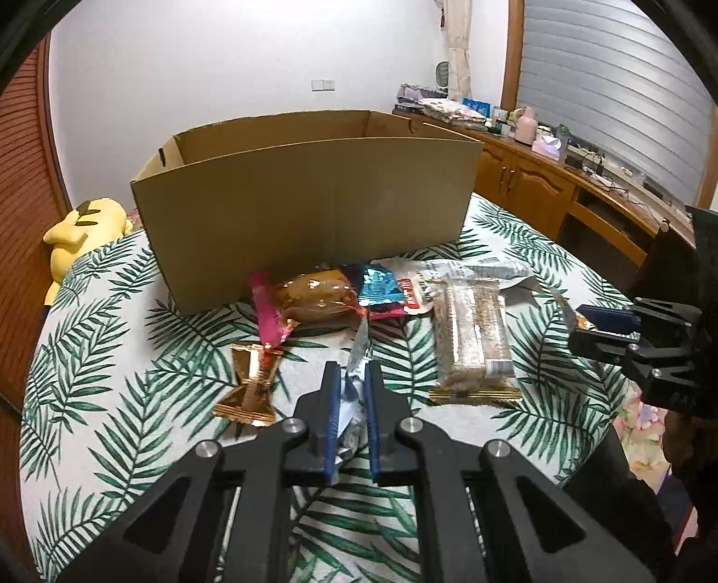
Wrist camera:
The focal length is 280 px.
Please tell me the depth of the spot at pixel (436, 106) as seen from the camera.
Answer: approximately 151.9 cm
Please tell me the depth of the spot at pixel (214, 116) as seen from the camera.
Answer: approximately 140.8 cm
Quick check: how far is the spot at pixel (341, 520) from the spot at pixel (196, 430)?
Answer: approximately 10.1 cm
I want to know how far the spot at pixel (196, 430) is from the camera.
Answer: approximately 13.8 cm
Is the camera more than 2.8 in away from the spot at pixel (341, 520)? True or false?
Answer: true
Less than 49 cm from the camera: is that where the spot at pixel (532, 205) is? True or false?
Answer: false
